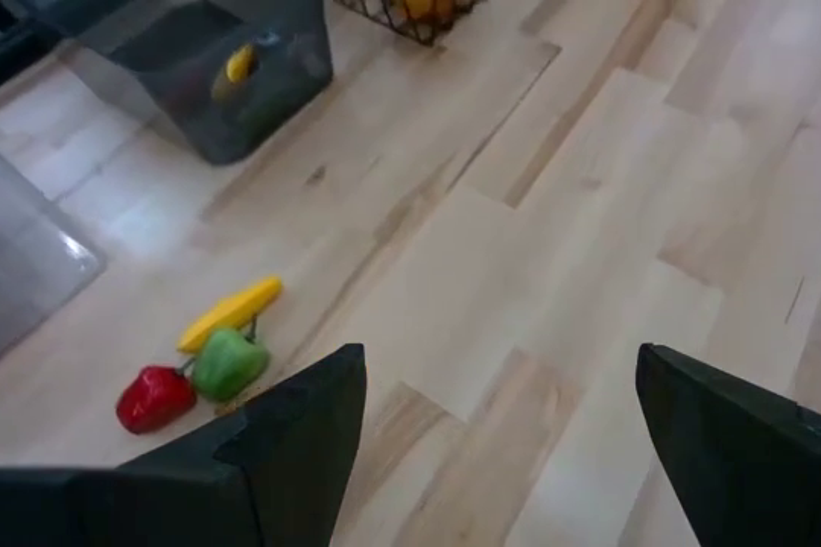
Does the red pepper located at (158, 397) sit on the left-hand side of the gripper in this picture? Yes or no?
yes
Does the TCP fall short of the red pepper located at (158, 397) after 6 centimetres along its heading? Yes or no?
yes
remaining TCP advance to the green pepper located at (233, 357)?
12.0 centimetres along the approach axis.
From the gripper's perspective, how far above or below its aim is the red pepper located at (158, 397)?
Should be 8.2 centimetres down.
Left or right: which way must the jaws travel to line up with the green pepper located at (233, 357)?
From what I can see, left.
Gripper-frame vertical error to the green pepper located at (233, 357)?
Move the gripper 6.6 centimetres down.
